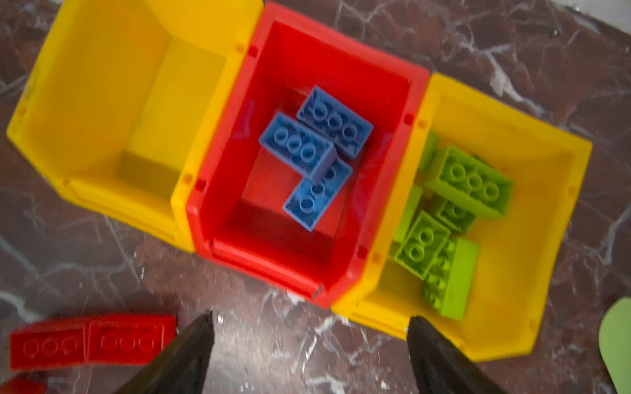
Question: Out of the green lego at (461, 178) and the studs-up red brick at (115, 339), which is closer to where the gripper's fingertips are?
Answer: The green lego

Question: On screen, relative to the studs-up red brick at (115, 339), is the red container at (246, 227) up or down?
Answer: Up

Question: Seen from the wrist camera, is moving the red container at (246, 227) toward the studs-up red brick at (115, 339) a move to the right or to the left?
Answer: Left

